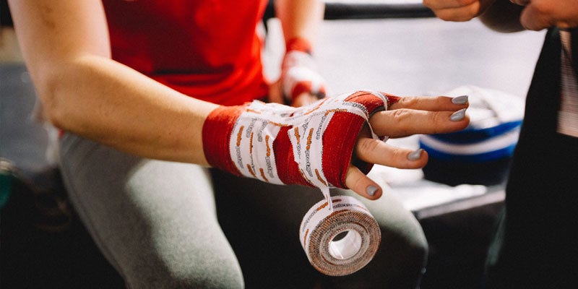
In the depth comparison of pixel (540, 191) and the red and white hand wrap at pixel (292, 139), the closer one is the red and white hand wrap at pixel (292, 139).
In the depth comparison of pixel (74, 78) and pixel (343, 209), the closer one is pixel (343, 209).
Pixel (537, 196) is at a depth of five hundred twenty-six millimetres.
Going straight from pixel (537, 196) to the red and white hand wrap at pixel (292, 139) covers two hundred fifty-five millimetres.
